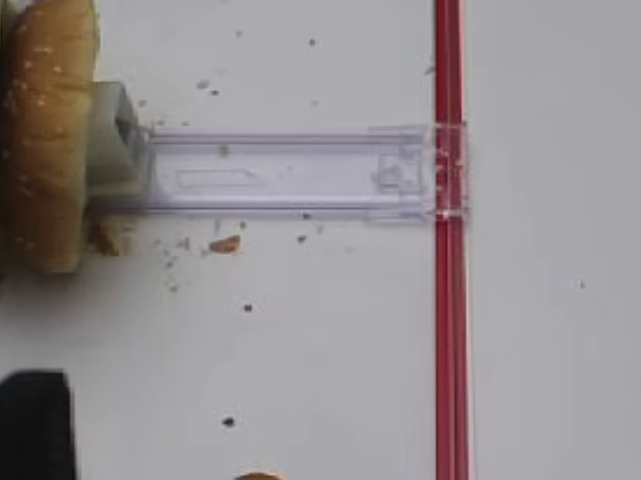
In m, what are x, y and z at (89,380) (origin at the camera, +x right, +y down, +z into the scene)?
(-0.073, 0.045, 0.377)

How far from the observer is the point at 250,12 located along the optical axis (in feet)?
1.499

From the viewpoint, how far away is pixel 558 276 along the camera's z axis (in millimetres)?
383

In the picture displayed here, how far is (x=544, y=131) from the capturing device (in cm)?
41.5

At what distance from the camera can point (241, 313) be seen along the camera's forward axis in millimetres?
385

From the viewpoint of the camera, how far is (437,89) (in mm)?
429

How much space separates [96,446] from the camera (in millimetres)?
364

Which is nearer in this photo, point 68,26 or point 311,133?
point 68,26

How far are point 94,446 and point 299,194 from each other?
10.9cm

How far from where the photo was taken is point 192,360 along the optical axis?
1.238 ft

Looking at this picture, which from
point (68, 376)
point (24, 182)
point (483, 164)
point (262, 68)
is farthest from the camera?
point (262, 68)

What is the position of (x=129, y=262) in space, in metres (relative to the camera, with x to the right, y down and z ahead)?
(-0.065, 0.007, 0.399)

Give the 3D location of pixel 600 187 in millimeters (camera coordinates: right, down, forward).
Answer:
(100, -19, 400)

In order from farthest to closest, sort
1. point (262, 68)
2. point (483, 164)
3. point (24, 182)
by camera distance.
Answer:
point (262, 68)
point (483, 164)
point (24, 182)

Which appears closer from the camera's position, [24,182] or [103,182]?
[24,182]

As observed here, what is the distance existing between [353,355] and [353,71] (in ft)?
0.396

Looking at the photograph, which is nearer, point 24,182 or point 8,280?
point 24,182

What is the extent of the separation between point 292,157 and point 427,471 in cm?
12.7

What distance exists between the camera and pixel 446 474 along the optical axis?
1.149 feet

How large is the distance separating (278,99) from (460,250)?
0.313 feet

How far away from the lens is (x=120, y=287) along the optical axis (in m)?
0.394

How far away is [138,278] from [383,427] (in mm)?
100

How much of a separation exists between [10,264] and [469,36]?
0.191 m
